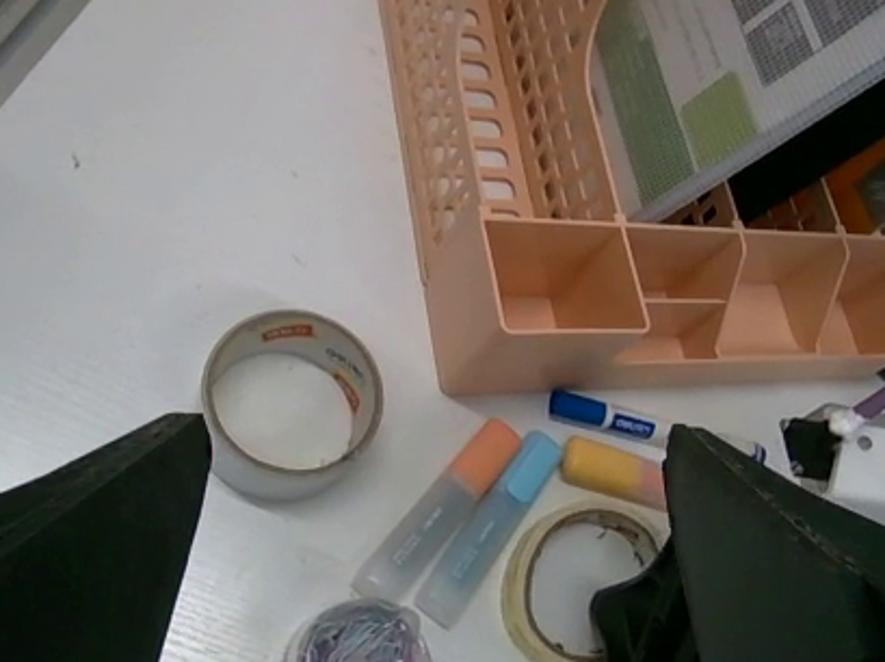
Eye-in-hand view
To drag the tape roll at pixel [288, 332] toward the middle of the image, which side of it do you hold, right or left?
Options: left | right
right

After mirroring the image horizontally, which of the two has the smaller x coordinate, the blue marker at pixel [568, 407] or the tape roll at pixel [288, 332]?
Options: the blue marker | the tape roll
the blue marker

